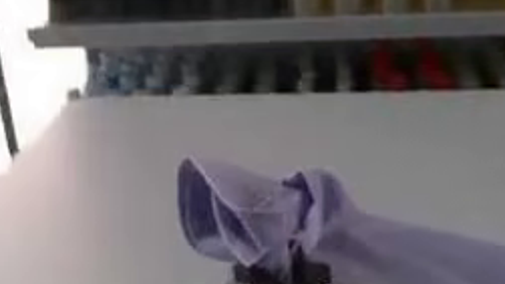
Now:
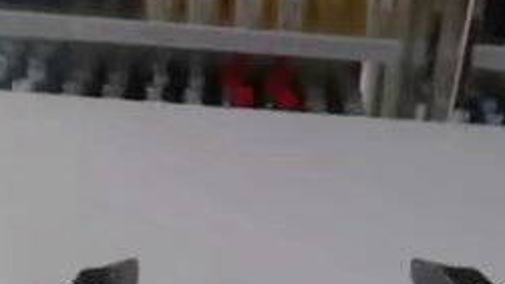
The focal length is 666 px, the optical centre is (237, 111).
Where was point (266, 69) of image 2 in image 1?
[415, 52]
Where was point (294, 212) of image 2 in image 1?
out of view
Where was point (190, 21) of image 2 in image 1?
[336, 13]
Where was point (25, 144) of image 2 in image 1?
[233, 140]
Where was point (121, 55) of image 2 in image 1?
[271, 54]
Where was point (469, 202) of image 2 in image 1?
out of view
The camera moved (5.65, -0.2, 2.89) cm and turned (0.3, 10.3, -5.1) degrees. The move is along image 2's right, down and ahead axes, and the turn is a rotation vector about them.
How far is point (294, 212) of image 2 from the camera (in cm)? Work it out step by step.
Match in image 1: out of view, so can't triangulate
Depth ~ 42.8 cm
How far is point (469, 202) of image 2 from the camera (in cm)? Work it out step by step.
Match in image 1: out of view, so can't triangulate
Depth ~ 45.8 cm
